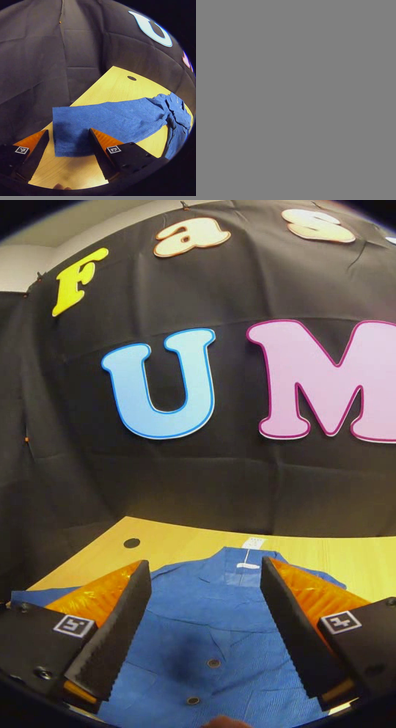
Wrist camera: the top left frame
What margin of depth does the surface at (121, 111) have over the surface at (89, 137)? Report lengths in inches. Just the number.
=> 3.1
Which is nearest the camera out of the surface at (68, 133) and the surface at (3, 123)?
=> surface at (68, 133)
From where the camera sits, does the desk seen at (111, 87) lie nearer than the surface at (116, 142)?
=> no
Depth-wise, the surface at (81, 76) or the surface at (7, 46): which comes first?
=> surface at (7, 46)
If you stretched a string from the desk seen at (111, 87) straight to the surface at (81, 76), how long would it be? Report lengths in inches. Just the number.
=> 16.7
